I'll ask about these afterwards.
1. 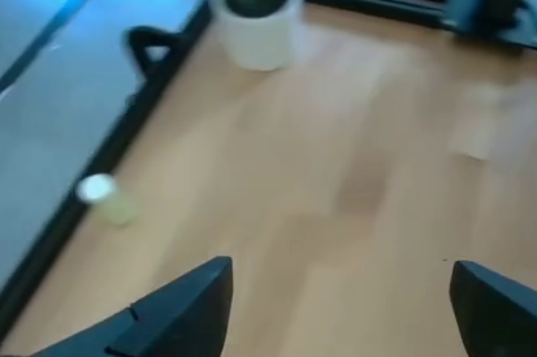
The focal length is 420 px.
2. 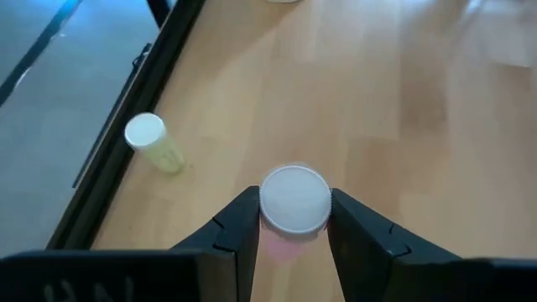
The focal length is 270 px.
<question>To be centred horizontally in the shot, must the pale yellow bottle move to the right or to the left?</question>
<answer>Right</answer>
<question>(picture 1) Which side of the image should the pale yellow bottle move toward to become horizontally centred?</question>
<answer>Right</answer>
